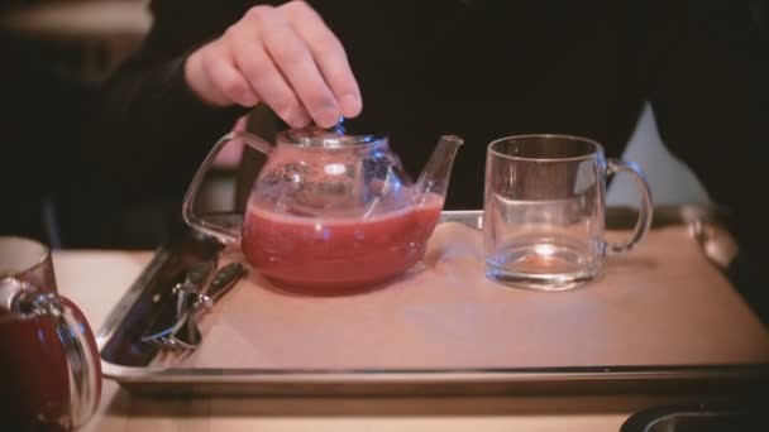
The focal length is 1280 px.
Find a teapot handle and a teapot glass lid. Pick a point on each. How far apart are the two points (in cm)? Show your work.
Teapot handle: at (201, 176), depth ≈ 88.2 cm
Teapot glass lid: at (326, 137), depth ≈ 84.0 cm
Gap in the image plane ≈ 9.1 cm
Depth gap = 88.2 - 84.0 = 4.2 cm
Distance = √(gap in the image plane² + depth gap²) = √(9.1² + 4.2²) = 10.0 cm
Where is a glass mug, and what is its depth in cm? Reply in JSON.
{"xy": [552, 210], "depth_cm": 89.7}
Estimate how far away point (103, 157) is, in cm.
114.4
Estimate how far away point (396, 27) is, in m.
1.118
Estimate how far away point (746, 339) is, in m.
0.799
